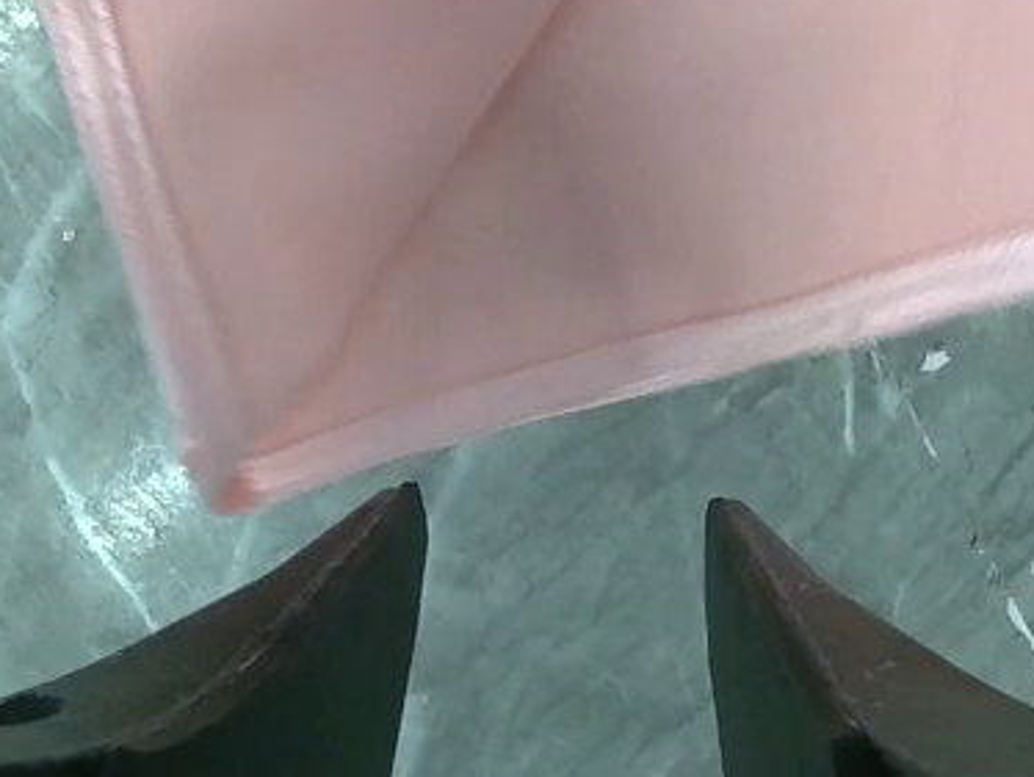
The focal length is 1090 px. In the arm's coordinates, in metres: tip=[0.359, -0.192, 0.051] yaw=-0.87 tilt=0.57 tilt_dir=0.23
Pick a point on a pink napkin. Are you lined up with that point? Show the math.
Pink napkin: at (532, 64)
Where the gripper would land: (510, 412)
Gap right in the image: about 0.004 m
Gap up in the image: about 0.056 m
Image right, in the arm's axes = (cos(yaw), sin(yaw)) = (cos(-0.87), sin(-0.87)) = (0.645, -0.764)
Image up, in the arm's axes = (-sin(yaw), cos(yaw)) = (0.764, 0.645)
Move = gap right * image right + gap up * image up = 0.004 * (0.645, -0.764) + 0.056 * (0.764, 0.645) = (0.045, 0.033) m
Goal = tip + move = (0.359, -0.192) + (0.045, 0.033) = (0.404, -0.159) m
Distance to move = sqrt(0.045^2 + 0.033^2) = 0.056 m
Lined up (within 0.02 m)? 0.056 >= 0.02, so no
